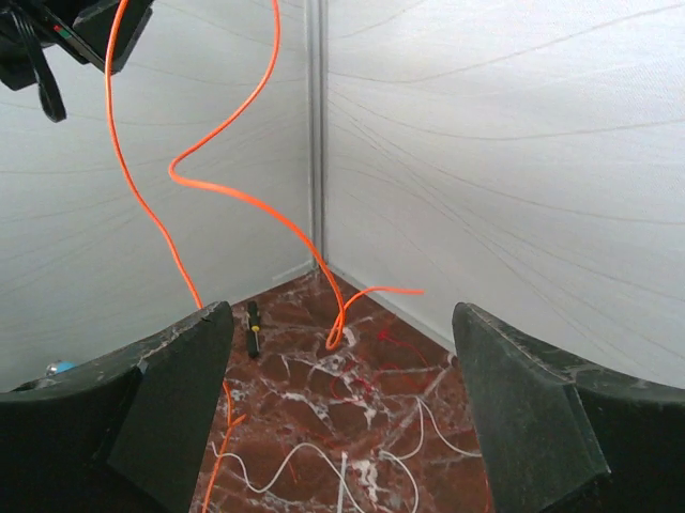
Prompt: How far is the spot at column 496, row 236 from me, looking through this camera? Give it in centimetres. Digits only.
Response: 67.9

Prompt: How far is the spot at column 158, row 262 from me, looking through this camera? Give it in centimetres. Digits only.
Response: 83.2

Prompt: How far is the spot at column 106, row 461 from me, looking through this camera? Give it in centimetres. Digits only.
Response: 6.7

